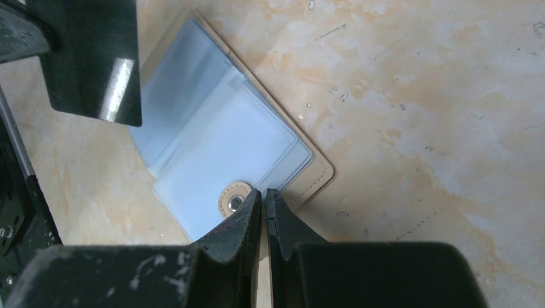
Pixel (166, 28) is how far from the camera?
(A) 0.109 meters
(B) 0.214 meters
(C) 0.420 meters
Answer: B
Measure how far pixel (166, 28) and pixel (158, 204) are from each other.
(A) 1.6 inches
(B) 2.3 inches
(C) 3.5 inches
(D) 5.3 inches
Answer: D
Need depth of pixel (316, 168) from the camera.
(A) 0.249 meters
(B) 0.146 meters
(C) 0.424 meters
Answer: B
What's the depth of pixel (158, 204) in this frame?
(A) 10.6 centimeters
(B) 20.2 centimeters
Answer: B
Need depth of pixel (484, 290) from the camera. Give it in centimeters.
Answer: 3.1 centimeters
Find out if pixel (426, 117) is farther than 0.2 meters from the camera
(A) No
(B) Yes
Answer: A
